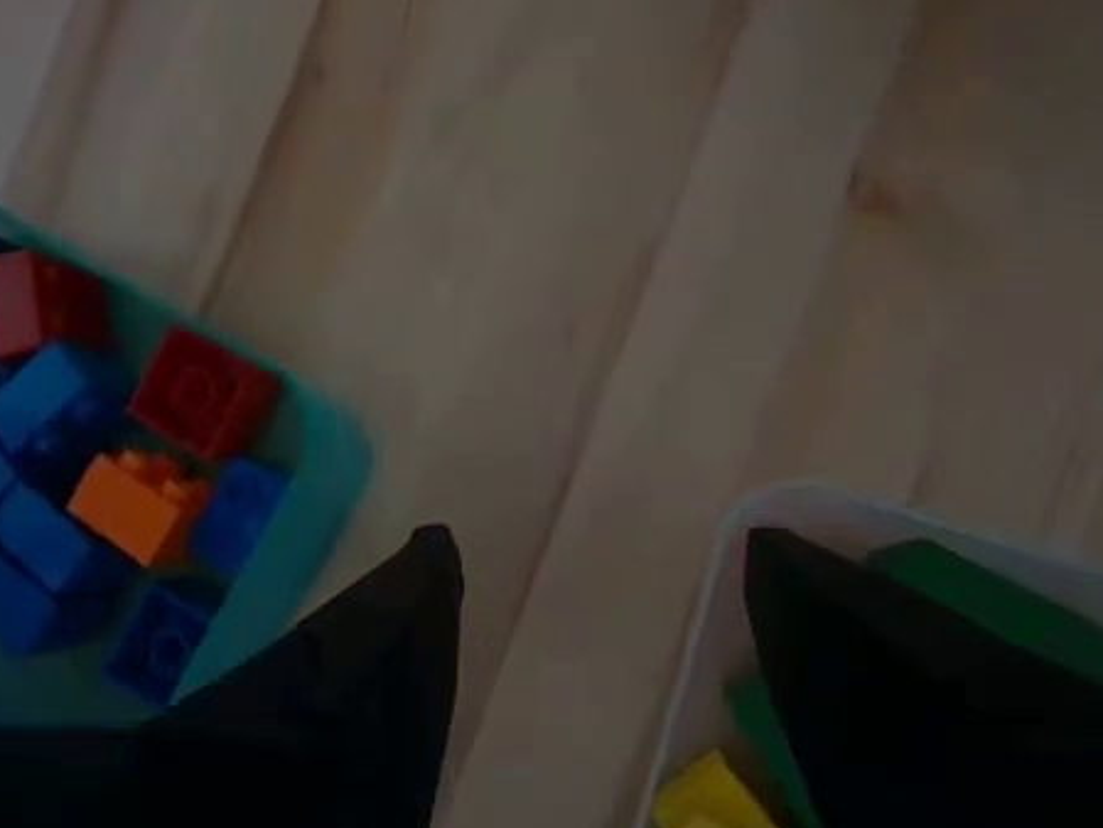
> In a horizontally mirrored copy of this shot, the green block near x=971, y=590 sits on which side of the orange square brick near x=136, y=502, left or right?
left
> Which side of the orange square brick near x=136, y=502, left or right in the camera view, faces away from the green block near x=971, y=590?
left
